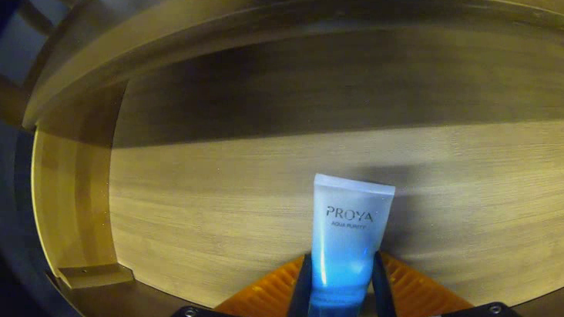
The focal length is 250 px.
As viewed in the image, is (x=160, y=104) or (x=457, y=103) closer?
(x=457, y=103)

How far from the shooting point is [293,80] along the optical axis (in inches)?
7.20

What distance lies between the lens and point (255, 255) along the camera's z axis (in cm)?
17.1

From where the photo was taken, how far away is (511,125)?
12.4 cm

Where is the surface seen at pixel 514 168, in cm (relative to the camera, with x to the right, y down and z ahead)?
(15.9, 0.9, 12.0)

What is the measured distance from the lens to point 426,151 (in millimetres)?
145

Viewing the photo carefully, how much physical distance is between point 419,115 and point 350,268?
12.2 centimetres

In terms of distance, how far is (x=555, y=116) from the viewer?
0.108 metres

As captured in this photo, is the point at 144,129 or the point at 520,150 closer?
the point at 520,150

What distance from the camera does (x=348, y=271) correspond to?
4.99 inches

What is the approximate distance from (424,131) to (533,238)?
0.132 metres

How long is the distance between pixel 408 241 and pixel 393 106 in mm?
105

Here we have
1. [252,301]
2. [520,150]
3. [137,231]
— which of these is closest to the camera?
[252,301]

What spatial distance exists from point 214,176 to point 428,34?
0.214 metres

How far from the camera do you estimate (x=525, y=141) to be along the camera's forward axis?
0.119 metres

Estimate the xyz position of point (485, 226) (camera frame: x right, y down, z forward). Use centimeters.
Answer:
(13.2, 5.5, 12.2)

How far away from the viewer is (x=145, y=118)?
0.229m
